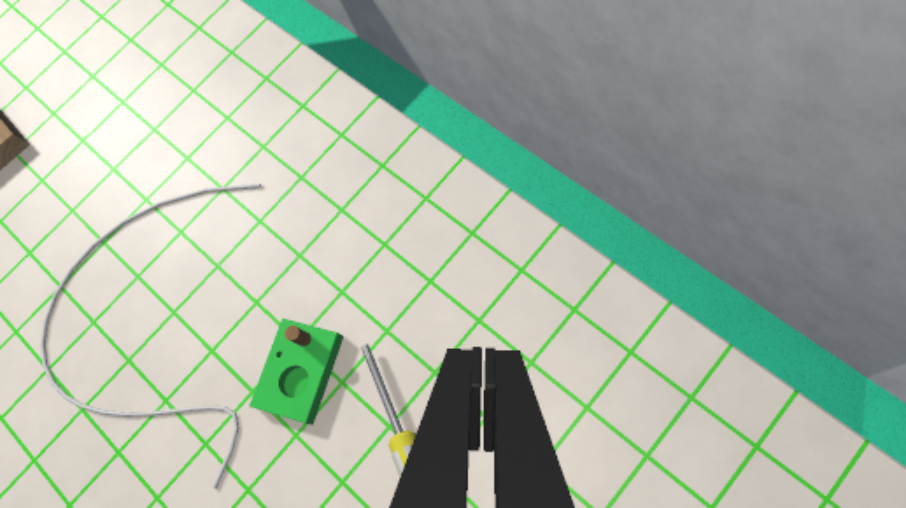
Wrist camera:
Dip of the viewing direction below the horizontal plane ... 67°
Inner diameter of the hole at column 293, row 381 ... 1 in
